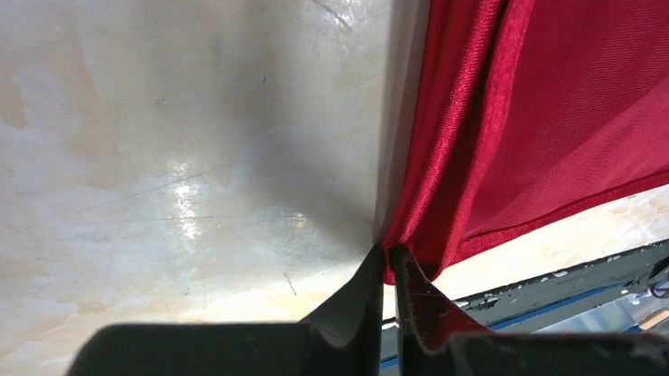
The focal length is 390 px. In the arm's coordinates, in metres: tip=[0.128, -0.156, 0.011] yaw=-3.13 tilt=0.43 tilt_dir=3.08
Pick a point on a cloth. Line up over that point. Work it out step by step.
Cloth: at (594, 87)
Where the gripper would land: (386, 249)
Gap right in the image ≈ 0.069 m
Gap up in the image ≈ 0.057 m
Image right, in the arm's axes = (cos(yaw), sin(yaw)) = (cos(-3.13), sin(-3.13)) = (-1.000, -0.012)
Image up, in the arm's axes = (-sin(yaw), cos(yaw)) = (0.012, -1.000)
Move = gap right × image right + gap up × image up = 0.069 × (-1.000, -0.012) + 0.057 × (0.012, -1.000) = (-0.068, -0.058) m
Goal = tip + move = (0.128, -0.156) + (-0.068, -0.058) = (0.060, -0.214) m
Length of the move = √((-0.068)² + (-0.058)²) = 0.089 m
Lined up already (within 0.02 m)? 0.089 ≥ 0.02, so no
